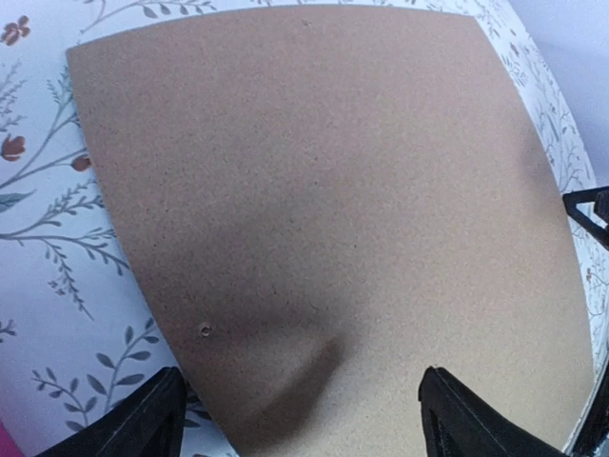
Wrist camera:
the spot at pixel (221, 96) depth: 118 millimetres
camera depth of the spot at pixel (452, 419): 69 millimetres
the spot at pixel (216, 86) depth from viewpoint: 118 millimetres
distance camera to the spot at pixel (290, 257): 118 millimetres
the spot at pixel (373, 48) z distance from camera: 157 millimetres
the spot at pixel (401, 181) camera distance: 145 millimetres
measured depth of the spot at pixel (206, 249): 106 millimetres
